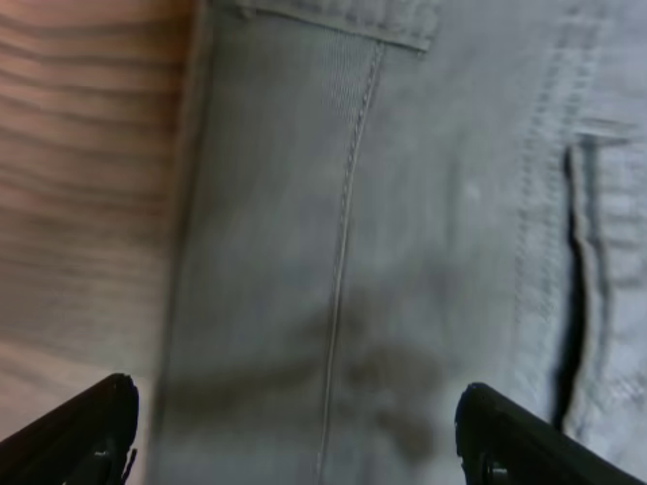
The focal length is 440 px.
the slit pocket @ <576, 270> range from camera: 150 mm
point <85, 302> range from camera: 128 mm
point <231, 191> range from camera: 126 mm
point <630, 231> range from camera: 148 mm
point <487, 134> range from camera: 134 mm
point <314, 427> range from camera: 151 mm
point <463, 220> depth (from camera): 140 mm
